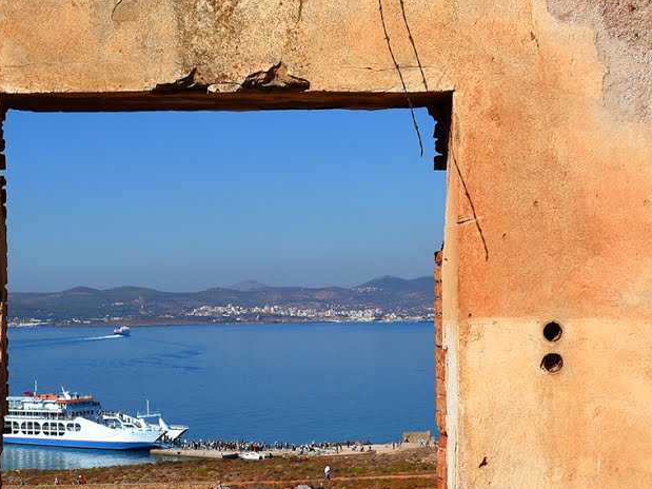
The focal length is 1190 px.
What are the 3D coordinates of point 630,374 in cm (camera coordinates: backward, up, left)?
(-595, -65, -149)

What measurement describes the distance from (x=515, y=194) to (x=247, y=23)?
60.6 inches

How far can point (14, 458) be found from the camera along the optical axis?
60761 millimetres

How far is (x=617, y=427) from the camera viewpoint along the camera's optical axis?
5.91 m

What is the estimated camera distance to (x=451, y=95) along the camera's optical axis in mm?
5926

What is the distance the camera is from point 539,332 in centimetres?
588

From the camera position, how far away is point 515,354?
5.85m

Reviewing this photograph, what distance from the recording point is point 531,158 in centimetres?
594

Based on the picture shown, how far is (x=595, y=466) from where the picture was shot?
19.3 ft

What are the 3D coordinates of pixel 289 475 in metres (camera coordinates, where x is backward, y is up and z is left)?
(-30.28, -5.94, 0.95)

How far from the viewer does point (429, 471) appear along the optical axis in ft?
94.1

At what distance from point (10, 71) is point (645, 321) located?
3.31 meters

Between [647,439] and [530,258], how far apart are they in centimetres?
106

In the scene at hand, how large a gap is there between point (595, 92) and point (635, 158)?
38 centimetres

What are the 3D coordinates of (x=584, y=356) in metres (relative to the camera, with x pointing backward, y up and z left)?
(-5.91, -0.55, -1.26)

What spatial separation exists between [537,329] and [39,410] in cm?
5636

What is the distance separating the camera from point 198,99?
5942 millimetres
